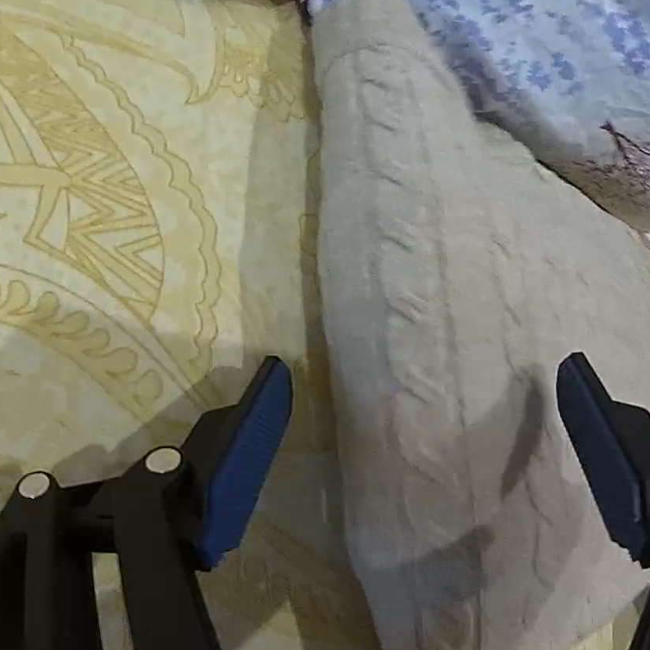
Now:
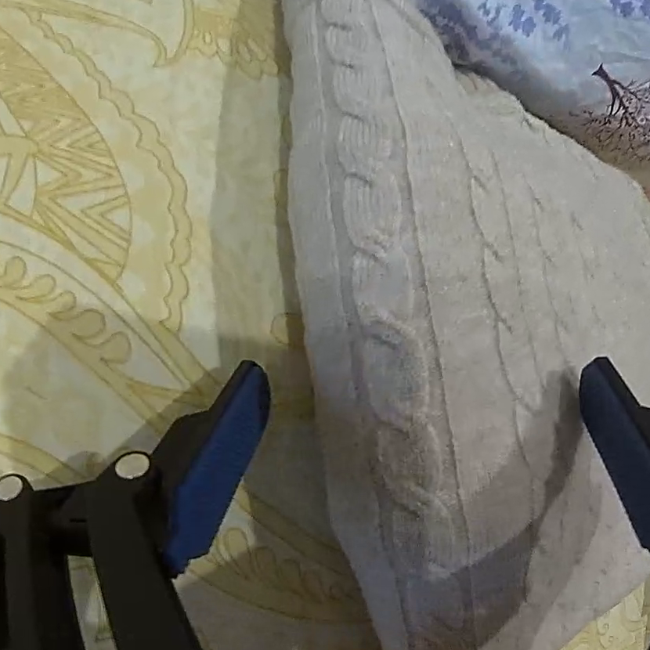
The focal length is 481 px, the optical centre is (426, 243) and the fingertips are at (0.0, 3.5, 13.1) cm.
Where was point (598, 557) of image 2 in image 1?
[578, 582]
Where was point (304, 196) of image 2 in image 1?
[337, 252]
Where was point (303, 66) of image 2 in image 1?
[338, 120]
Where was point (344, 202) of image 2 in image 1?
[381, 264]
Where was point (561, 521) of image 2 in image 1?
[546, 544]
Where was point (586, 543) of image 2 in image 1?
[567, 567]
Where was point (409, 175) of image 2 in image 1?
[439, 238]
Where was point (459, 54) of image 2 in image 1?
[475, 103]
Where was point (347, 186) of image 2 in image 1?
[383, 249]
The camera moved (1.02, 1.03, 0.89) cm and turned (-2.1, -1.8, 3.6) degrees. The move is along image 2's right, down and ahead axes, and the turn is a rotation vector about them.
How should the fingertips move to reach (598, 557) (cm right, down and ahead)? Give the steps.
Same point in image 1: (578, 582)
Lens distortion: too large to triangulate
Estimated depth ≈ 11.9 cm
Right of the camera ≈ 5.3 cm
Down from the camera ≈ 9.7 cm
Offset = (right, down, depth) - fingertips = (5.3, 9.7, 11.9) - (0.0, 3.5, 13.1) = (5.3, 6.2, -1.2) cm
Between the fingers? no
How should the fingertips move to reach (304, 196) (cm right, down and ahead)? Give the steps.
Same point in image 1: (337, 252)
Lens distortion: small
Without the rotation = (337, 252) rotated by (2.1, 1.8, -3.6) degrees = (353, 239)
Parallax in x = 353 - 304 = 49 px
Pixels from centre = 353 - 426 = -73 px
Depth = (focal length × move right - pixels from centre × move ahead) / parallax = (481 × 1.02 - (-73) × 0.89) / 49 = (490.62 - (-64.97)) / 49 = 555.59 / 49 = 11.3 cm
Right of the camera = (x - centre x) × depth / focal length = (304 - 426) × 11.3 / 481 = -2.9 cm
Down from the camera = (y - centre y) × depth / focal length = (196 - 243) × 11.3 / 481 = -1.1 cm
Offset = (right, down, depth) - fingertips = (-2.9, -1.1, 11.3) - (0.0, 3.5, 13.1) = (-2.9, -4.6, -1.8) cm
Between the fingers? no
